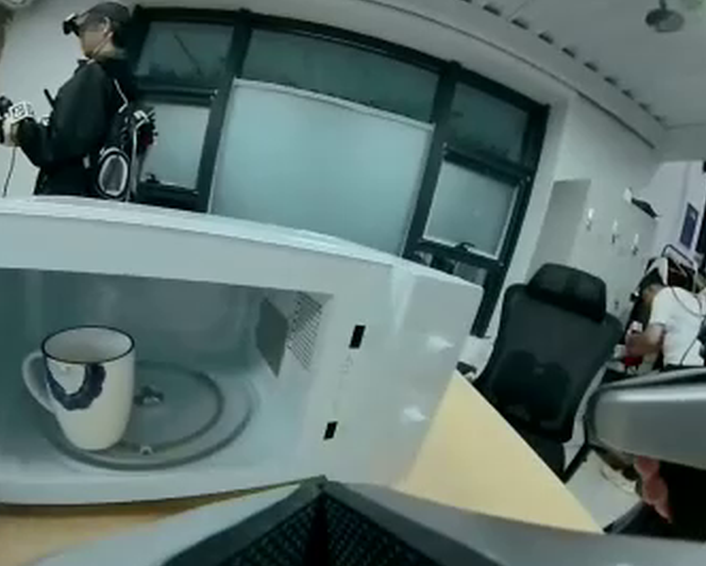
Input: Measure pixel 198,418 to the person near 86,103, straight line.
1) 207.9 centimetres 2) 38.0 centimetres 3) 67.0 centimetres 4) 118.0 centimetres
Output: 4)
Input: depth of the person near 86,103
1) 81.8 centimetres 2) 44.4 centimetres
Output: 1)
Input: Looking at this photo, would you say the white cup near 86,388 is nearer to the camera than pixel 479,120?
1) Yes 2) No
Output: 1)
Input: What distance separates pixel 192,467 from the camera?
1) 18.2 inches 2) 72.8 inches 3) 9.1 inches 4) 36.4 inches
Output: 3)
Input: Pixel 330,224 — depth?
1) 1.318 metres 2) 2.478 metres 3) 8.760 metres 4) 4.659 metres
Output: 2)
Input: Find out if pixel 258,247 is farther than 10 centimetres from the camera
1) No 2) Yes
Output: 2)
